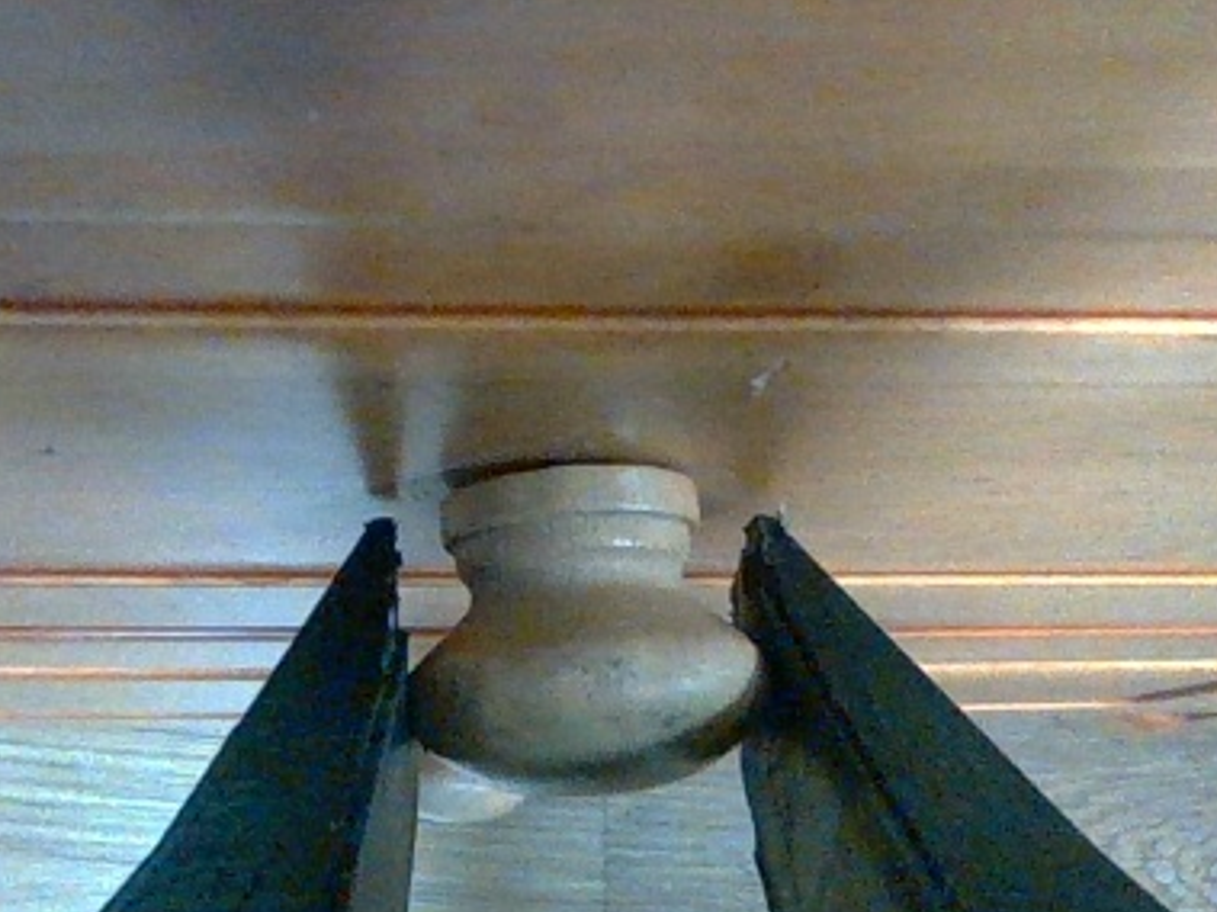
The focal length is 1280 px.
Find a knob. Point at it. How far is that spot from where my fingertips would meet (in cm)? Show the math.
Where the fingertips would meet: pixel (535, 556), depth ≈ 10.0 cm
Knob: pixel (586, 650), depth ≈ 8.0 cm
Ahead = object depth − fingertip depth = 8.0 − 10.0 = -2.0 cm
Right of the fingertips ≈ 0.2 cm
Down from the fingertips ≈ 0.1 cm
Total distance = √(ahead² + right² + down²) = √((-2.0)² + 0.2² + 0.1²) = 2.0 cm
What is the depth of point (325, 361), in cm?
7.3
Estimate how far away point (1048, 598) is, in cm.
12.9
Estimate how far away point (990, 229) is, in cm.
6.3
